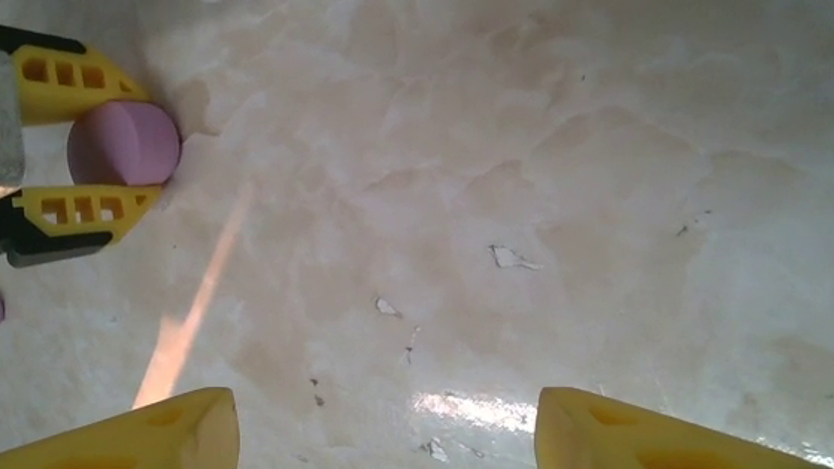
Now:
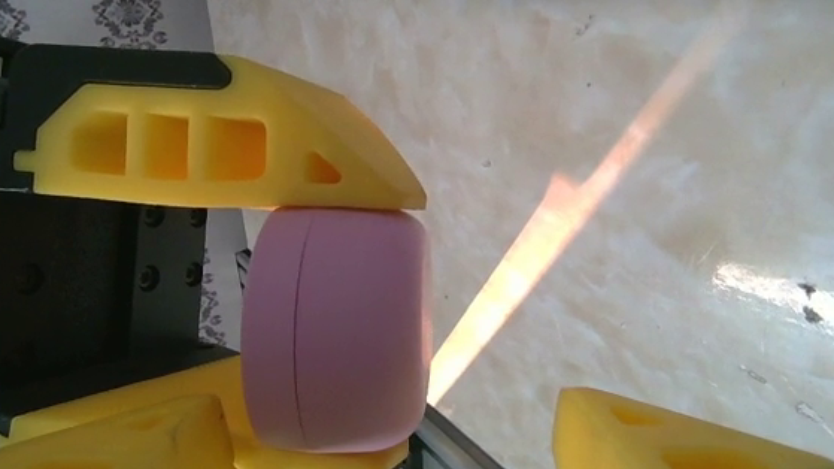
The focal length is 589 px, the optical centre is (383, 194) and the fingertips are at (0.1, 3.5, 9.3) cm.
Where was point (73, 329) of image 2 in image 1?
out of view
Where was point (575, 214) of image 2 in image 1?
[179, 353]
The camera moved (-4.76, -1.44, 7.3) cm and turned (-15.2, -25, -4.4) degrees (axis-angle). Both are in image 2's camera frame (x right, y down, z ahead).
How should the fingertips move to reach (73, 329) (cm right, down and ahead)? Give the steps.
Match in image 1: out of view, so can't triangulate
Estimated depth ≈ 12.6 cm
Right of the camera = (x - centre x) × depth / focal length = (73 - 383) × 12.6 / 589 = -6.6 cm
Down from the camera = (y - centre y) × depth / focal length = (329 - 194) × 12.6 / 589 = 2.9 cm
From the fingertips = (right, down, depth) - fingertips = (-6.6, 2.9, 12.6) - (0.1, 3.5, 9.3) = (-6.7, -0.6, 3.3) cm
Would the fingertips close on that exact spot? no
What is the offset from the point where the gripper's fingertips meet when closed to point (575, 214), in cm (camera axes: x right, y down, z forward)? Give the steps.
Match in image 1: (179, 353)
Lens distortion: small
With the camera's turn undone = (179, 353) rotated by (15.2, 25, 4.4) degrees = (442, 182)
Parallax in x = 442 - 575 = -133 px
Pixels from centre = 442 - 383 = 59 px
Depth = (focal length × move right - pixels from centre × move ahead) / parallax = (589 × (-4.76) - 59 × 7.3) / (-133) = (-2803.64 - 430.7) / (-133) = -3234.34 / (-133) = 24.3 cm
Right of the camera = (x - centre x) × depth / focal length = (575 - 383) × 24.3 / 589 = 7.9 cm
Down from the camera = (y - centre y) × depth / focal length = (214 - 194) × 24.3 / 589 = 0.8 cm
From the fingertips = (right, down, depth) - fingertips = (7.9, 0.8, 24.3) - (0.1, 3.5, 9.3) = (7.8, -2.7, 15.0) cm
Would the fingertips close on that exact spot? no
